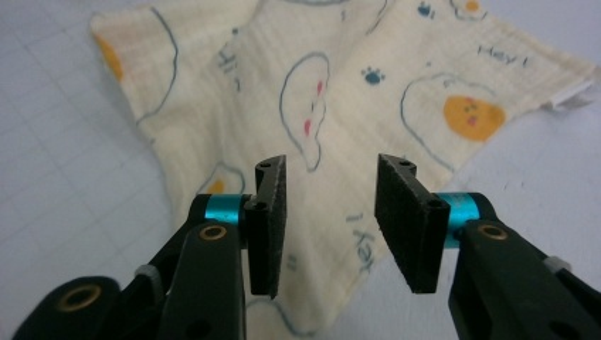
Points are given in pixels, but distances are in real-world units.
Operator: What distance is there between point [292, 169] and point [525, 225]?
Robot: 121 mm
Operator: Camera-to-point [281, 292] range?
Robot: 133 mm
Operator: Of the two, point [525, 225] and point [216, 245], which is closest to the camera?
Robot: point [216, 245]
